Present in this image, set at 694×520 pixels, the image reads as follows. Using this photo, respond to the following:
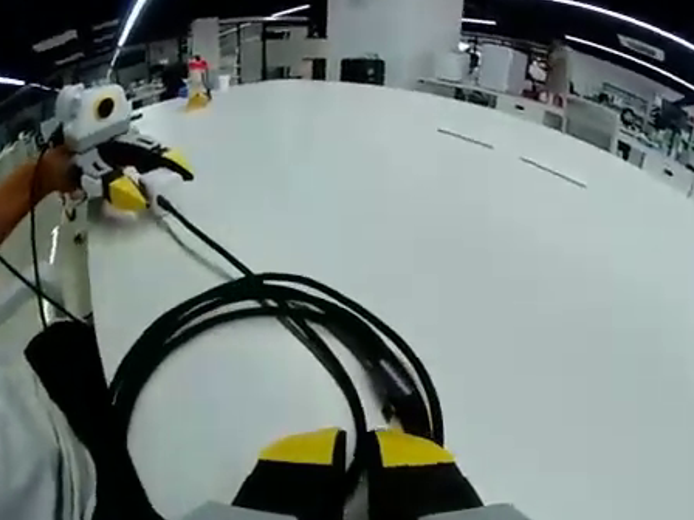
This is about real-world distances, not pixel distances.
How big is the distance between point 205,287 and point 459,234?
19.3 centimetres

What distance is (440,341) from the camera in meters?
0.162

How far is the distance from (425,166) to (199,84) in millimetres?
941

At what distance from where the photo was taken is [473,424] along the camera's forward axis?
0.398 ft

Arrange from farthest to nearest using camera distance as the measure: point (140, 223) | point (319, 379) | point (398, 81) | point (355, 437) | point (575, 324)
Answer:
point (398, 81) → point (140, 223) → point (575, 324) → point (319, 379) → point (355, 437)

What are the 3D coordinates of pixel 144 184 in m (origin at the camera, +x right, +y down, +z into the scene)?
(-0.197, -0.078, 0.270)

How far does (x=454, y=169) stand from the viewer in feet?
1.283

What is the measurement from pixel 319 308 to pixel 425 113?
28.59 inches

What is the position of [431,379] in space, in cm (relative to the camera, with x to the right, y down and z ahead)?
(4.0, 5.6, 14.2)

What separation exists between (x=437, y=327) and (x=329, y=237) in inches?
4.35

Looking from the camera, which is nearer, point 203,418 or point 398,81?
point 203,418

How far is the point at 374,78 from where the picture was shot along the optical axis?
110.31 inches

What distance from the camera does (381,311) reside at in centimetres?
18.0

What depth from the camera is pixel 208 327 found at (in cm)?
16.7

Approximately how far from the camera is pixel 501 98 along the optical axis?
214.3 cm

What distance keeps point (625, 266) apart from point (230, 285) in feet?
1.103

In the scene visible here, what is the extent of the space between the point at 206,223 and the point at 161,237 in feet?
0.137

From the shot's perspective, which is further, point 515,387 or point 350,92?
point 350,92

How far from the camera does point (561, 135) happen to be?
812 millimetres

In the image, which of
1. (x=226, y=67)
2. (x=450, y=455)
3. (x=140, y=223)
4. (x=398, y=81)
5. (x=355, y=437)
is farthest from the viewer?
(x=226, y=67)

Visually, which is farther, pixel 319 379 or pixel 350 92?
pixel 350 92

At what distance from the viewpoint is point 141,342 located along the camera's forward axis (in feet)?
0.499

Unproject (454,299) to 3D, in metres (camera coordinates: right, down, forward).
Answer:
(0.065, 0.023, 0.189)
